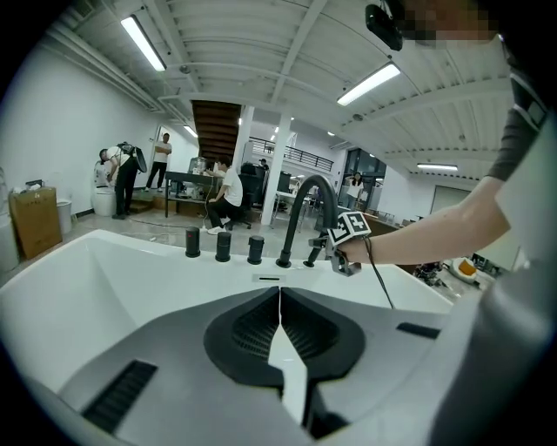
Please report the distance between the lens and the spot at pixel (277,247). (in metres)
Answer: About 2.023 m.
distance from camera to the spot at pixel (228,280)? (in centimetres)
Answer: It's roughly 34.0 cm from the lens.
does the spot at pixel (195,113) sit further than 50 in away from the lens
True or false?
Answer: True
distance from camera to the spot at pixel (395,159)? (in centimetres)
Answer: Estimated at 309.7 cm.
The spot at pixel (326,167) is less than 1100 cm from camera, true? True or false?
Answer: True
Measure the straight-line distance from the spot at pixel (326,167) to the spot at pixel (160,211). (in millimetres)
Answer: The distance is about 7041 mm.
